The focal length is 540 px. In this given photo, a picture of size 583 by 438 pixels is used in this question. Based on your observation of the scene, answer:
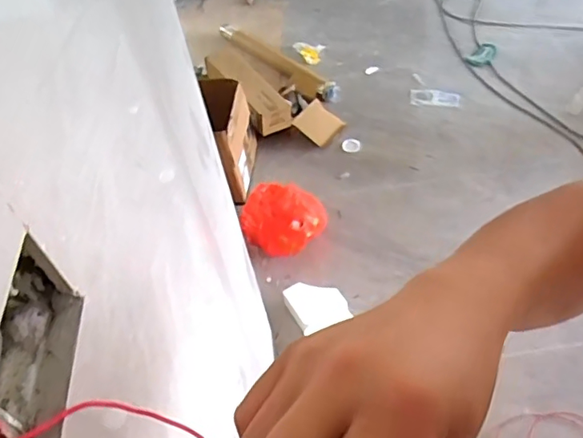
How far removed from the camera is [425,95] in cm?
229.0

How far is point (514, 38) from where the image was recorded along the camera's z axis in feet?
8.035

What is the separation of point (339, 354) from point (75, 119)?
24.7 cm

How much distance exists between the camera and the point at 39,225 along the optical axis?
28.7 cm

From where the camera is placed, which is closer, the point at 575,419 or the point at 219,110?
the point at 575,419

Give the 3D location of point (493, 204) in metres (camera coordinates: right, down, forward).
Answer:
(0.603, -0.042, 1.620)

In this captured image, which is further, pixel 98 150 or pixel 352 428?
pixel 98 150

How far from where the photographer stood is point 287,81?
7.613ft

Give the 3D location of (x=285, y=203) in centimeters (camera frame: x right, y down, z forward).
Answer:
(-2.1, -5.3, 182.9)

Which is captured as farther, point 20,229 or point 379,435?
point 20,229

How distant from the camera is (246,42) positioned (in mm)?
2533

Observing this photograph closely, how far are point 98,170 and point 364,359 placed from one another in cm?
25.6

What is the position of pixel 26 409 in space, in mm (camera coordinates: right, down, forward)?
(-143, 103, 290)

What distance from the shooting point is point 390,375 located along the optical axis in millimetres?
202

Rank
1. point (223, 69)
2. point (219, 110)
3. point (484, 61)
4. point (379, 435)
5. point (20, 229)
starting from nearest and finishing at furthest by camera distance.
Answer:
1. point (379, 435)
2. point (20, 229)
3. point (219, 110)
4. point (223, 69)
5. point (484, 61)

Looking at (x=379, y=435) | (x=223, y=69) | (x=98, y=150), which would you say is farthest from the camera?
(x=223, y=69)

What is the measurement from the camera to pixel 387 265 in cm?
176.0

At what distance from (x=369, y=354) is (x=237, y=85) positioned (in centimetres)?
177.2

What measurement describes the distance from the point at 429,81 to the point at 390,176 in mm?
535

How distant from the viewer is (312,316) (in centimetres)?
164.7

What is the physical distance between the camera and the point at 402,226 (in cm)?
190.7

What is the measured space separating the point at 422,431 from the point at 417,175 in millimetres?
1932

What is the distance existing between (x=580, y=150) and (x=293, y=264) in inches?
44.83
